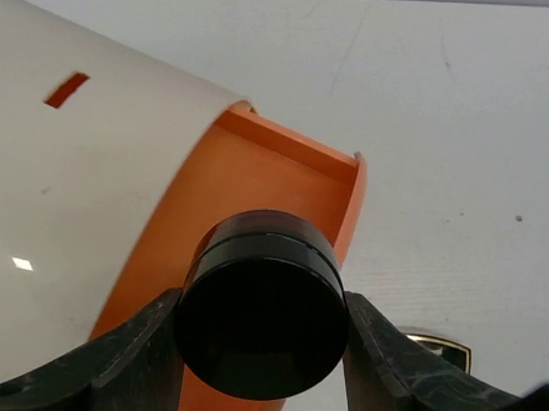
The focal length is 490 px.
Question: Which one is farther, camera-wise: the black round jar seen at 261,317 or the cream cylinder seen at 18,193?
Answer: The cream cylinder is the farther one.

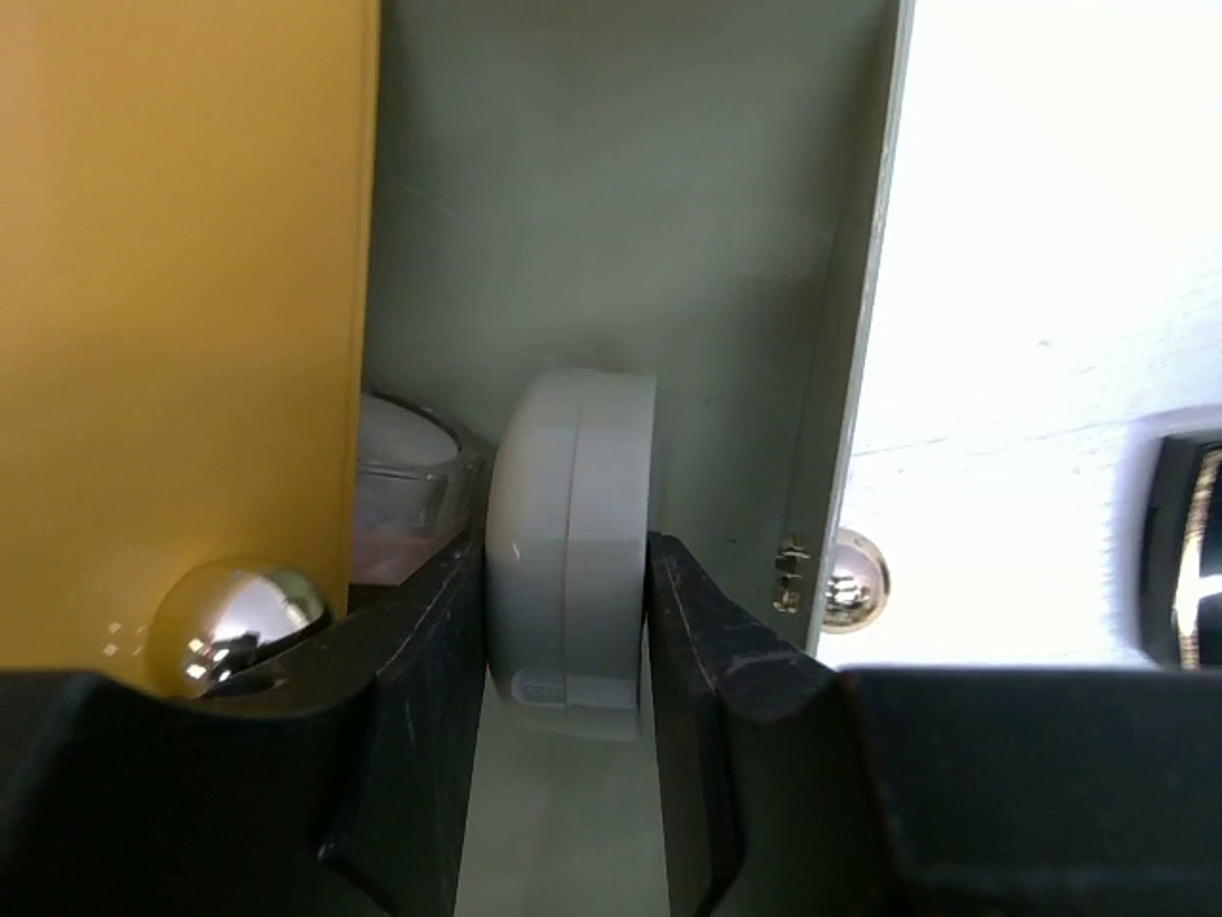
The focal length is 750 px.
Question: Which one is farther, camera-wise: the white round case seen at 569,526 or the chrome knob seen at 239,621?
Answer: The white round case is the farther one.

